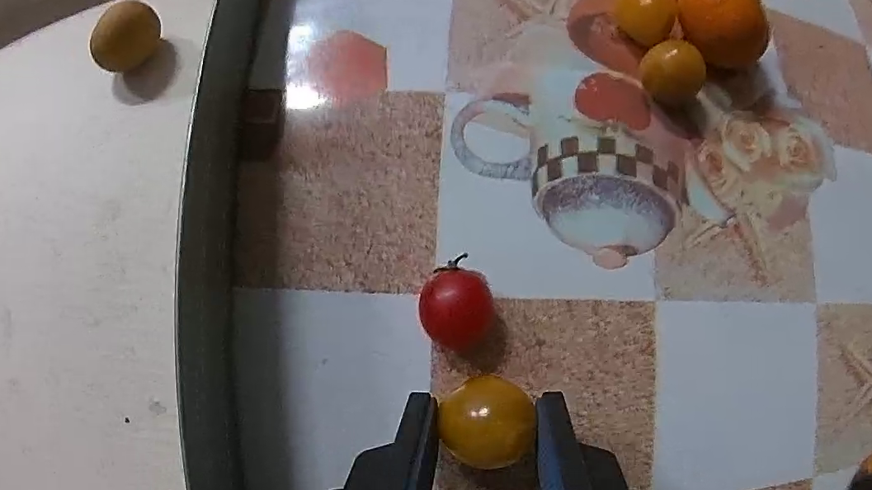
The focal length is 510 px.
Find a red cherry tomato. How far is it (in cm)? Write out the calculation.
Position in the image: (454, 308)
Endpoints: (430, 275), (483, 340)
Apparent size = √((483 - 430)² + (340 - 275)²) = 84 px
Physical size ≈ 2.2 cm
Distance = focal length · physical size / apparent size = 510 · 2.2 / 84 = 13.4 cm
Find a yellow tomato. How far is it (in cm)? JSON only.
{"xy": [486, 435], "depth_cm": 11.6}
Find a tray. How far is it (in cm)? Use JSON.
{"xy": [209, 207], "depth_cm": 12.0}
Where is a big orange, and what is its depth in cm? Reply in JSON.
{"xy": [720, 17], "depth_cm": 13.7}
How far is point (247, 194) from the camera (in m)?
0.142
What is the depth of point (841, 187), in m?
0.162
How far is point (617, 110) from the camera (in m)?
0.157
